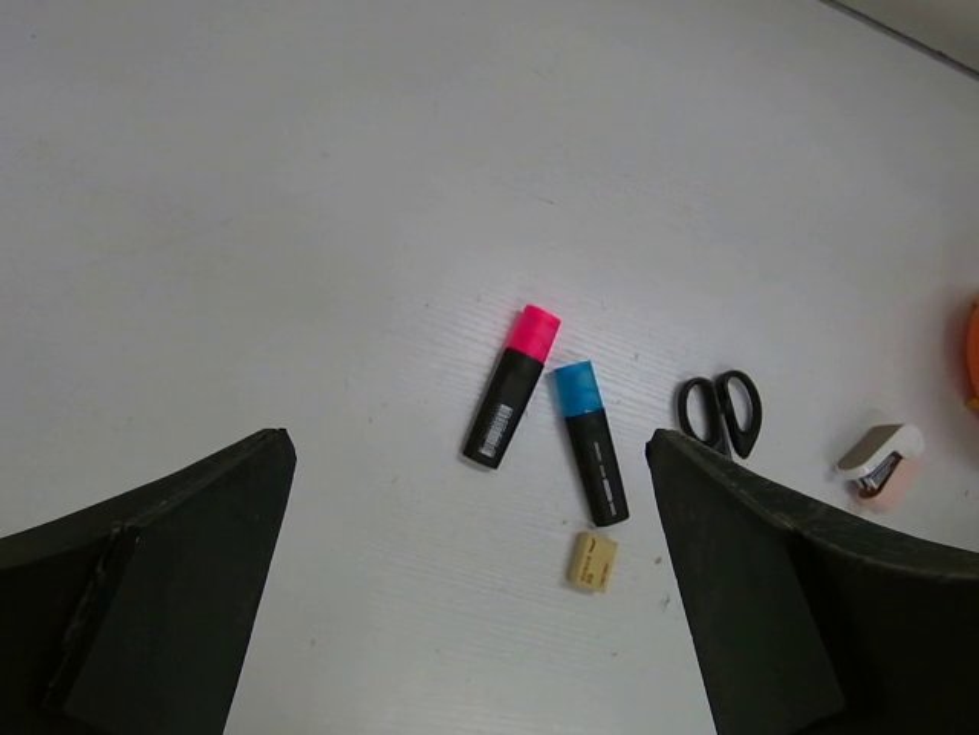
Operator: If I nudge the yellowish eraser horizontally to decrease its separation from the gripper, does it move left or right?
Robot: left
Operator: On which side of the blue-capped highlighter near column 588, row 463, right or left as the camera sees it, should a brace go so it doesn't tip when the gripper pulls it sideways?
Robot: left
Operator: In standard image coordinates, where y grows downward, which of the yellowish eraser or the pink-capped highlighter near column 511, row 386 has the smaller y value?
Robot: the pink-capped highlighter
